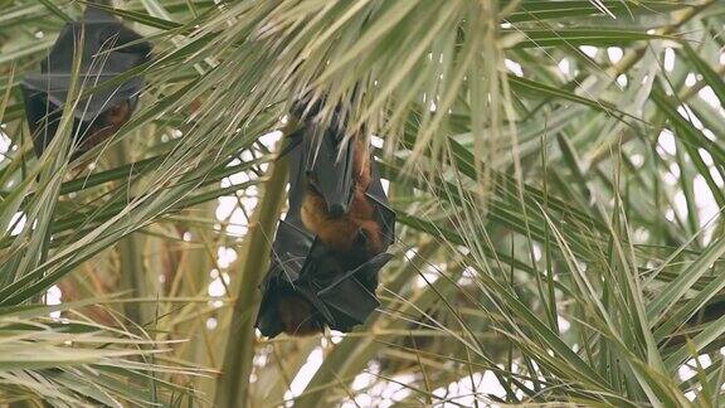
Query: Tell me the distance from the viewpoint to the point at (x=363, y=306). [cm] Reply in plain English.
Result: The distance between the lens and the point at (x=363, y=306) is 316.7 cm.
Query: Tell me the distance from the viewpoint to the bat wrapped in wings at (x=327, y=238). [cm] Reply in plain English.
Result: The distance between the lens and the bat wrapped in wings at (x=327, y=238) is 310.7 cm.
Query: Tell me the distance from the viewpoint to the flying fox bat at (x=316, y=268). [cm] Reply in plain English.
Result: The distance between the lens and the flying fox bat at (x=316, y=268) is 314.8 cm.
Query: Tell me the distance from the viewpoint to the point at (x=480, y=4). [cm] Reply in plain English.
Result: The distance between the lens and the point at (x=480, y=4) is 233.0 cm.
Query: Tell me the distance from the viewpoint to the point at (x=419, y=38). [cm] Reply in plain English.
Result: The distance between the lens and the point at (x=419, y=38) is 234.8 cm.
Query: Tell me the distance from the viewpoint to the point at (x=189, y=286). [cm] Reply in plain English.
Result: The distance between the lens and the point at (x=189, y=286) is 418.7 cm.
